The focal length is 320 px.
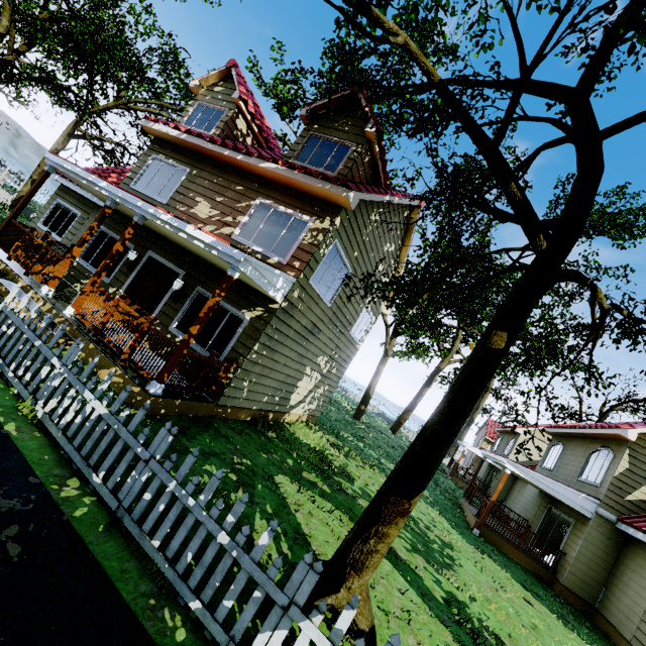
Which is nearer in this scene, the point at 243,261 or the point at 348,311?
the point at 243,261

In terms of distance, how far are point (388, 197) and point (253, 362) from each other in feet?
19.8

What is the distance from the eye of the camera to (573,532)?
1234 centimetres

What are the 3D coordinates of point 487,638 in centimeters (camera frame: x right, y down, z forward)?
(267, 513, 525)

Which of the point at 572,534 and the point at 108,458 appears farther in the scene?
the point at 572,534

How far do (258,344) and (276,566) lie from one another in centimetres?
539

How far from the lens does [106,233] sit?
34.9 ft

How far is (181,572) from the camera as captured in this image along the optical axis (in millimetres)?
3072

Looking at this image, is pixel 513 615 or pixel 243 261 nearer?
pixel 243 261

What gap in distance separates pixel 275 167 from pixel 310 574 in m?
8.64

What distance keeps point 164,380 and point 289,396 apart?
17.7ft

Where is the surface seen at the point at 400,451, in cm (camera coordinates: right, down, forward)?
(557, 928, 2328)

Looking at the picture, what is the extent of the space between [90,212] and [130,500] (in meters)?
13.1

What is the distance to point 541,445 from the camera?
2520 centimetres

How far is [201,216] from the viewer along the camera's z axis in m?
9.52

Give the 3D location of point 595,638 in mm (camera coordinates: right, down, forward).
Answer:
(7639, 8858, 9070)

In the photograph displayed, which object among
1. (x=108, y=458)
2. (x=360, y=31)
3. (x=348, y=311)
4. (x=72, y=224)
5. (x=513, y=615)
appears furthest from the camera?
(x=72, y=224)

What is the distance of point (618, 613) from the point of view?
1011 centimetres

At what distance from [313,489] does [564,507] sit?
13.2 m

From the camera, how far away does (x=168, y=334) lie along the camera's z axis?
856cm

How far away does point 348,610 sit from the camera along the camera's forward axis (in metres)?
2.60

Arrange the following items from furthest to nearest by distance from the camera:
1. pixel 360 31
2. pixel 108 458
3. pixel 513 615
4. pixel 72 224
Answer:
pixel 72 224, pixel 513 615, pixel 360 31, pixel 108 458

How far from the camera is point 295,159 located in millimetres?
9164
